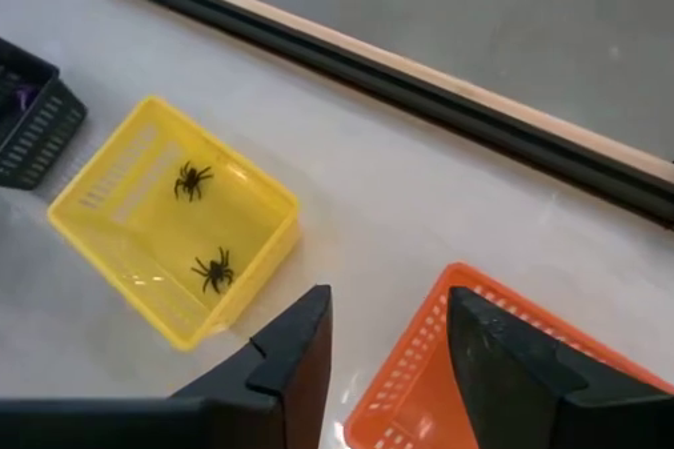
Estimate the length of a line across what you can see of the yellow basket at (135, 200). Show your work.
Physical size ~ 11.3 cm
Opposite edges: (119, 290), (239, 153)
Size in pixels = sqrt((239 - 119)**2 + (290 - 153)**2) = 182 px
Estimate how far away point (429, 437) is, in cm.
26.3
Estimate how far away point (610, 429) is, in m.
0.052
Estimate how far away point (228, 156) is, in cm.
28.9
